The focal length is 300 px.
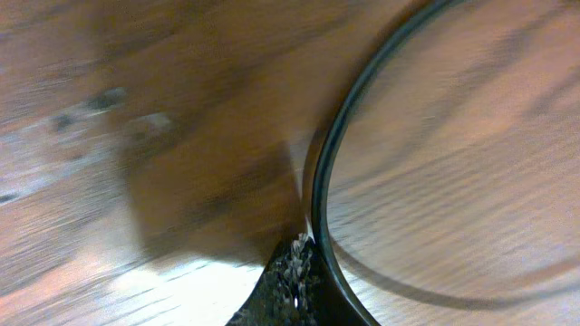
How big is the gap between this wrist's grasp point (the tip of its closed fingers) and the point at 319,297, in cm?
3.6

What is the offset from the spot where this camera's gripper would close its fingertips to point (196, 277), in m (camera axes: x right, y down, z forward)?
(-0.030, 0.004, 0.003)

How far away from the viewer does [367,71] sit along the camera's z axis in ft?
0.280

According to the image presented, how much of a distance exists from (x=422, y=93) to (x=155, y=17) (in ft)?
0.259

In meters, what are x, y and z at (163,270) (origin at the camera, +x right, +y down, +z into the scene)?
(-0.040, 0.035, 0.095)

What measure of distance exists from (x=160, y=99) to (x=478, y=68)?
0.096m

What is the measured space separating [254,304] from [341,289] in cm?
5.8

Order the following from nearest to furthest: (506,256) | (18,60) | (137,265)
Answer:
1. (18,60)
2. (137,265)
3. (506,256)

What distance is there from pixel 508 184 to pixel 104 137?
13.6 centimetres

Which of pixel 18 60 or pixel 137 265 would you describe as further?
pixel 137 265

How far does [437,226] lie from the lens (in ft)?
0.358

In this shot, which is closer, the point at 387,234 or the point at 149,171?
the point at 149,171

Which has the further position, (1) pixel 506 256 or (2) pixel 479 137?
(1) pixel 506 256

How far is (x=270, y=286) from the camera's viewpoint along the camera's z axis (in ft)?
0.210

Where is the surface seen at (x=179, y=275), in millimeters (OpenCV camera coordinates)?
(-35, 38, 96)

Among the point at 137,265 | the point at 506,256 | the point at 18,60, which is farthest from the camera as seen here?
the point at 506,256

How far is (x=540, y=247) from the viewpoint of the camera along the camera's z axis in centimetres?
12.2

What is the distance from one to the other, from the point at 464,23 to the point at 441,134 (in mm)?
34

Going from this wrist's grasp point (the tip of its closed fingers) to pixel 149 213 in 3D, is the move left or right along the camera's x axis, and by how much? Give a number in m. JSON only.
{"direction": "left", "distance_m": 0.041}

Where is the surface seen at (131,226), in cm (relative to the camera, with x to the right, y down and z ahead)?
(-4.7, 2.0, 8.8)

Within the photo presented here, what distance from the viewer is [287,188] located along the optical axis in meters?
0.093

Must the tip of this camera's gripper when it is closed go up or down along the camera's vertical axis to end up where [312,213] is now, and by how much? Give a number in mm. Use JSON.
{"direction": "up", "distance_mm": 18}

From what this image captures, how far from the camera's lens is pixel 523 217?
0.378 feet

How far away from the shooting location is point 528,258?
123 mm

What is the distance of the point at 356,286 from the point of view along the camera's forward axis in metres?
0.111

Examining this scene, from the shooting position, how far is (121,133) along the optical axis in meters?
0.080

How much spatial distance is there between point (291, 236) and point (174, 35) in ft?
0.226
